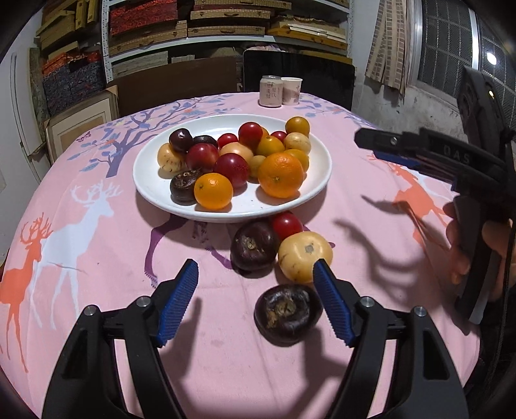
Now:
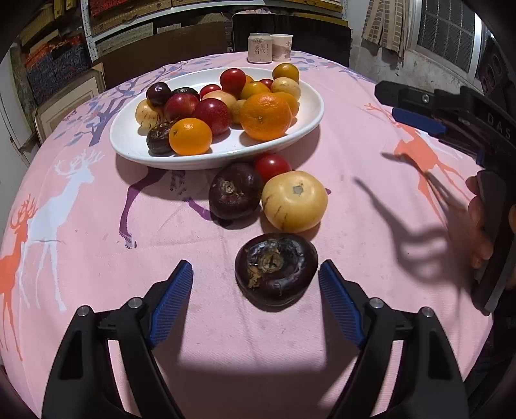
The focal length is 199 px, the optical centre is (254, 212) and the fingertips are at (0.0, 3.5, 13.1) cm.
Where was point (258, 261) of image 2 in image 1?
[275, 307]
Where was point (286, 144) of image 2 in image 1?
[299, 204]
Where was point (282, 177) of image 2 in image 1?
[296, 237]
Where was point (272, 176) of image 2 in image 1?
[287, 235]
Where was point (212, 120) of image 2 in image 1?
[233, 175]
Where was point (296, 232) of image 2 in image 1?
[306, 283]
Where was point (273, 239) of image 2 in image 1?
[287, 289]
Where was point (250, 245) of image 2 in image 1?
[268, 294]
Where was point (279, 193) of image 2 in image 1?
[294, 252]
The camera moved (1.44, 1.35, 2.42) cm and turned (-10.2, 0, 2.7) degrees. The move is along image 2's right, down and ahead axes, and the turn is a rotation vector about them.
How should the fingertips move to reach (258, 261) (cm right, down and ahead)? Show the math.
Match in image 1: (275, 307)
Lens distortion: too large to triangulate
Depth ~ 10.5 cm
Right of the camera = (x - centre x) * depth / focal length = (258 - 254) * 10.5 / 199 = 0.2 cm
Down from the camera = (y - centre y) * depth / focal length = (261 - 212) * 10.5 / 199 = 2.6 cm
From the fingertips = (right, down, depth) - fingertips = (0.2, 2.6, 10.5) - (0.0, 3.5, 13.1) = (0.2, -0.9, -2.6) cm
Between the fingers? maybe
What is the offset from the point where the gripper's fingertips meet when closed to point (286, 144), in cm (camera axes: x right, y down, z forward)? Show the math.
Match in image 1: (299, 204)
Lens distortion: too large to triangulate
Depth ~ 14.9 cm
Right of the camera ~ 2.5 cm
Down from the camera ~ -5.3 cm
From the fingertips = (right, down, depth) - fingertips = (2.5, -5.3, 14.9) - (0.0, 3.5, 13.1) = (2.5, -8.8, 1.8) cm
Between the fingers? no
